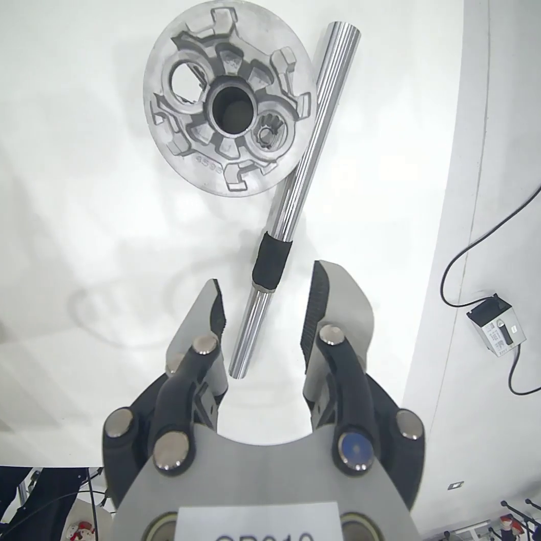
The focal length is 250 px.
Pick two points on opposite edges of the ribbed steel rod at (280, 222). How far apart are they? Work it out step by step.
True size ≈ 23.5 cm
Endpoints: (231, 373), (346, 22)
Size in pixels = √((346 - 231)² + (373 - 22)²) = 369 px
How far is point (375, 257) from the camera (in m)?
0.177
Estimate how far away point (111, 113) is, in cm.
12.7
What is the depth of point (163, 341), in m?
0.204
